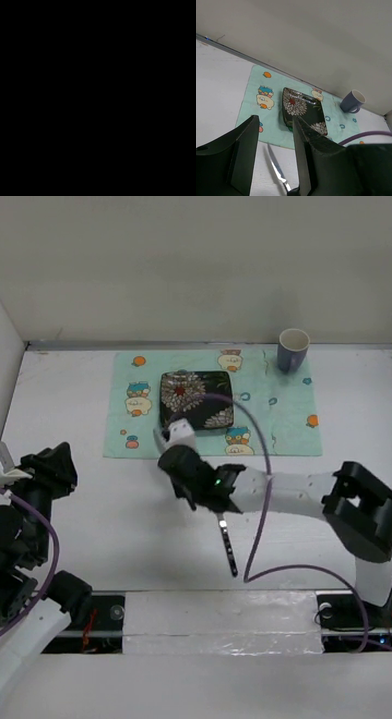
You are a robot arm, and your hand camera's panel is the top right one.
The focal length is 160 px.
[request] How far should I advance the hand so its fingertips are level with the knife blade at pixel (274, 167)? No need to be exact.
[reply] Approx. 2 inches.
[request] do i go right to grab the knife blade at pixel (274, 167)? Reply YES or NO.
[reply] NO.
